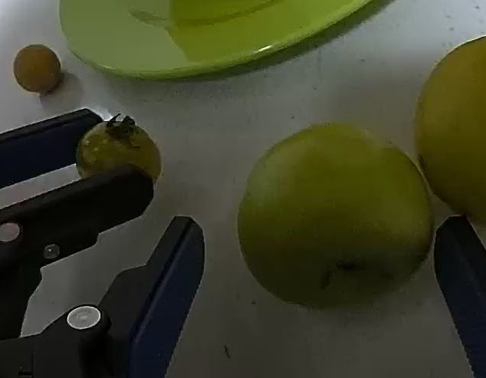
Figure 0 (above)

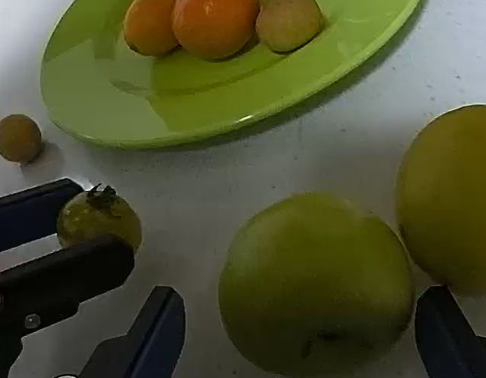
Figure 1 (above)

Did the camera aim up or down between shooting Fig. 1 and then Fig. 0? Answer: down
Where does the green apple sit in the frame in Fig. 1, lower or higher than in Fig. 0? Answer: lower
